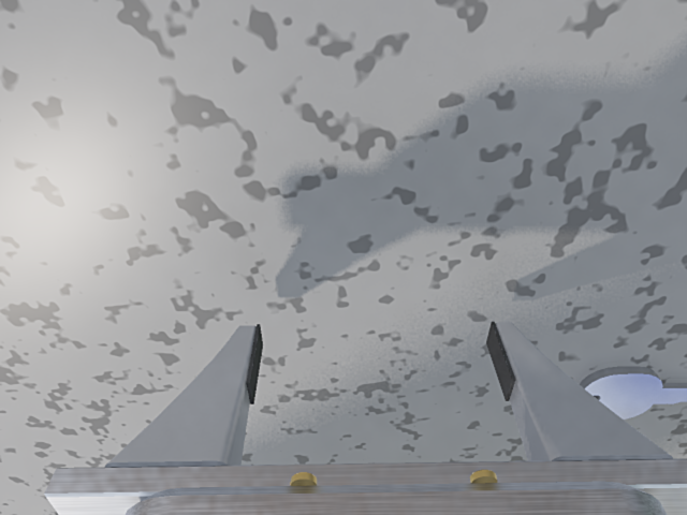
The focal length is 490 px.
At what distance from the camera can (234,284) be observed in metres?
0.140

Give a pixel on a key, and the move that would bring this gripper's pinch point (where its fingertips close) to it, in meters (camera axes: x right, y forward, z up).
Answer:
(632,390), offset (0.088, 0.028, -0.023)

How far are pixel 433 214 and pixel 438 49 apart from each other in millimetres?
40

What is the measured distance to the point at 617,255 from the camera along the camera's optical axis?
5.22 inches

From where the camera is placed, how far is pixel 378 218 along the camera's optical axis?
12.5 centimetres

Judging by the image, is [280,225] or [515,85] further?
[280,225]

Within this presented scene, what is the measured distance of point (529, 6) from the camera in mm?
94

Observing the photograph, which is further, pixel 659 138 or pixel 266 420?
pixel 266 420

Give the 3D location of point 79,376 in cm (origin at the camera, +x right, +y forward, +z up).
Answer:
(-8.9, 16.6, -4.0)

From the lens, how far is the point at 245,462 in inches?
7.94

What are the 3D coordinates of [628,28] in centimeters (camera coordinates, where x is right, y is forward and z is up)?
(5.6, 9.7, 4.5)

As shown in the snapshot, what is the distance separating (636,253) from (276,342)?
10.7cm

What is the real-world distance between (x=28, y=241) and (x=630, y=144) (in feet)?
0.500

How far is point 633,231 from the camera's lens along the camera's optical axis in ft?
0.418

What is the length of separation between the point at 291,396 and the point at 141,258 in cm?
7.3

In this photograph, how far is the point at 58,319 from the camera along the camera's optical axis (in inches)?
5.87

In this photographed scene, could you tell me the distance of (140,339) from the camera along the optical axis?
0.507 feet

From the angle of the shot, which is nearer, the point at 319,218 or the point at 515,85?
the point at 515,85
